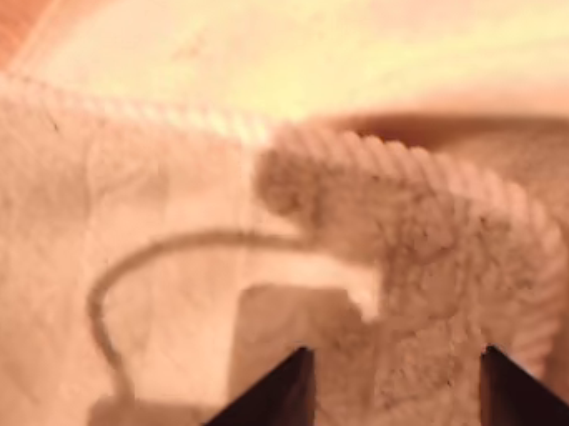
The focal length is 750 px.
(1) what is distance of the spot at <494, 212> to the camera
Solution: 196 mm
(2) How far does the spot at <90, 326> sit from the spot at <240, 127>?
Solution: 75 mm
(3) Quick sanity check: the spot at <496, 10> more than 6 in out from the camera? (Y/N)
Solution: Y
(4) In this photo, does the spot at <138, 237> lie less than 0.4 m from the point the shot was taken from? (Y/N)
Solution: Y
